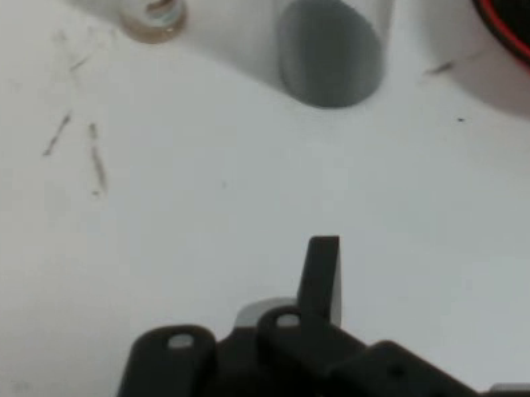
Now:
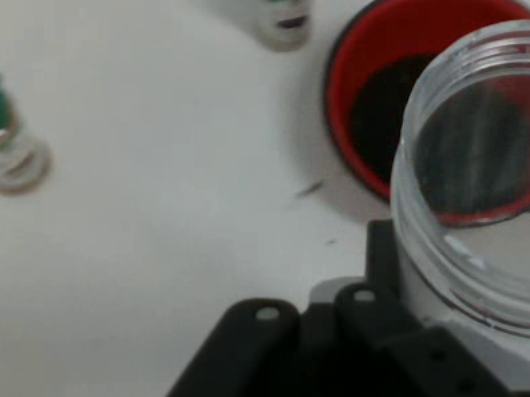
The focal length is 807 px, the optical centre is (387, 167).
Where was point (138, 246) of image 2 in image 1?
[264, 103]
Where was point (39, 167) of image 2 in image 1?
[177, 15]
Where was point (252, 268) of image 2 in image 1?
[375, 136]
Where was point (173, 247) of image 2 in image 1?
[298, 108]
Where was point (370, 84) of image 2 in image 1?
out of view
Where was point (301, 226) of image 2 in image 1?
[427, 102]
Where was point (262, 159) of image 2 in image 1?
[392, 36]
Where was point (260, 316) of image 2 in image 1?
on the gripper
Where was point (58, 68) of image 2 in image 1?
out of view
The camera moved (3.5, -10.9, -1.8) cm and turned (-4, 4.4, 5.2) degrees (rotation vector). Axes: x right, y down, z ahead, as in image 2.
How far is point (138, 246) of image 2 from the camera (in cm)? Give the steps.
Same point in image 1: (264, 103)
Lens distortion: small
With the camera's turn undone = (264, 103) rotated by (4, -4.4, -5.2) degrees = (191, 59)
Disparity in y = 59 − 246 = -187 px
Pixels from centre = 59 − 167 = -108 px
Depth = (focal length × move down − pixels from centre × move ahead) ÷ disparity = (807 × (-10.9) − (-108) × (-1.8)) ÷ (-187) = (-8796.3 − 194.4) ÷ (-187) = -8990.7 ÷ (-187) = 48.1 cm
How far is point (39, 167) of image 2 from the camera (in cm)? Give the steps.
Same point in image 1: (177, 15)
Lens distortion: small
With the camera's turn undone = (177, 15) rotated by (4, -4.4, -5.2) degrees = (89, -25)
Disparity in y = -25 − 167 = -192 px
Pixels from centre = -25 − 167 = -192 px
Depth = (focal length × move down − pixels from centre × move ahead) ÷ disparity = (807 × (-10.9) − (-192) × (-1.8)) ÷ (-192) = (-8796.3 − 345.6) ÷ (-192) = -9141.9 ÷ (-192) = 47.6 cm
